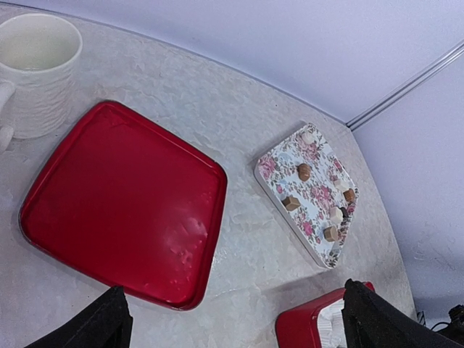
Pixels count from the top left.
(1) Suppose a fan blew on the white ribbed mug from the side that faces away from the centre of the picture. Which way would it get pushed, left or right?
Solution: Right.
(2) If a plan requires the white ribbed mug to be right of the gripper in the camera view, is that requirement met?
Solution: No.
